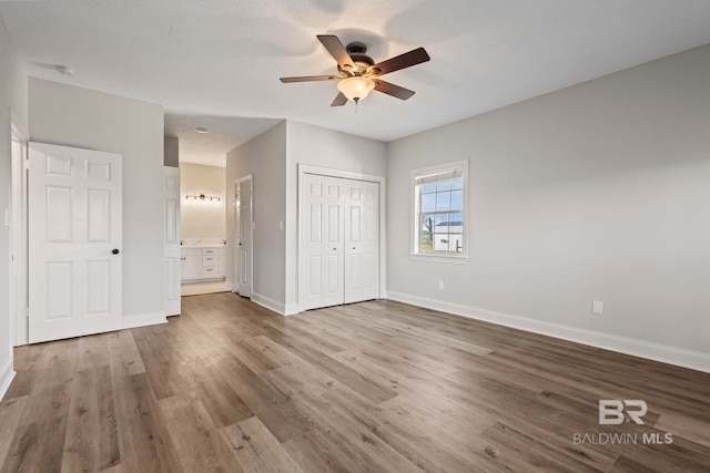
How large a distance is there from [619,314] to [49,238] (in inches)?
233

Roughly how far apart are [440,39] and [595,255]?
267 cm

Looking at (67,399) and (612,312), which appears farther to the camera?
(612,312)

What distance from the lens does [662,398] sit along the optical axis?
2408 millimetres

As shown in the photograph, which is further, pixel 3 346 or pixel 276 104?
pixel 276 104

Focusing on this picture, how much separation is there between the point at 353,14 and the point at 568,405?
10.4ft

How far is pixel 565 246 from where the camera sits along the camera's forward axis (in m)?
3.71

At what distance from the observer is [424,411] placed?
87.3 inches

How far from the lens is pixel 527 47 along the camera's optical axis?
9.39ft

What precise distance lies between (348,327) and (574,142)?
332cm

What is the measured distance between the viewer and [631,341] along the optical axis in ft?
10.6

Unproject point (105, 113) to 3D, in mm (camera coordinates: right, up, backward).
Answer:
(-2906, 1437, -3883)

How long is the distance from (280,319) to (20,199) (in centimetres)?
301

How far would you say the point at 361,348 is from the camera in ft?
11.1

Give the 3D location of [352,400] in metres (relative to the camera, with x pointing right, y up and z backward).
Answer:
(-0.02, -1.16, -2.35)

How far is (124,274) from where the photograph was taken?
13.1 feet

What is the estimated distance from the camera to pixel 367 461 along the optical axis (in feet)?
5.67

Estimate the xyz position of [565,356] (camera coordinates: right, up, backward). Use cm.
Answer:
(202, -115, -320)

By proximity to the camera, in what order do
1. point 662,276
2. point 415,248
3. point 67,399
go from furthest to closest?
point 415,248 → point 662,276 → point 67,399

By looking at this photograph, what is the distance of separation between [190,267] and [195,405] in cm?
584

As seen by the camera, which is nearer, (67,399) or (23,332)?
(67,399)

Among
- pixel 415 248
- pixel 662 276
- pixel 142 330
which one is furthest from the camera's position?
pixel 415 248

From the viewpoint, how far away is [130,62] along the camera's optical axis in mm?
3143
